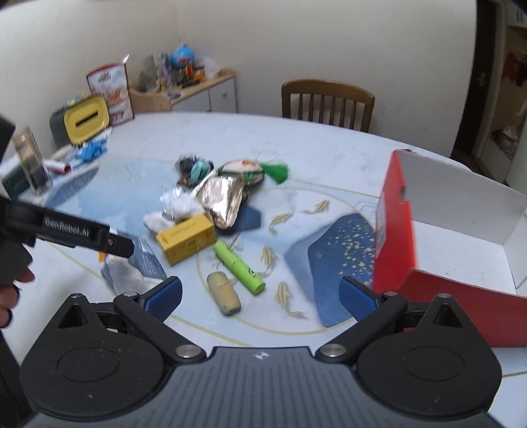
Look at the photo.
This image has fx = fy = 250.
Suppose the empty red shoebox stays put and the foil pouch is blown toward it. Would the foil pouch drift to the right in the photo? Yes
Suppose the picture is mirrored left-to-right. Is the green tube then to the left or right of the empty red shoebox? Right
Suppose a sheet of paper hides the photo's left half. Would most of the yellow-lidded tissue box at pixel (84, 120) be hidden? Yes
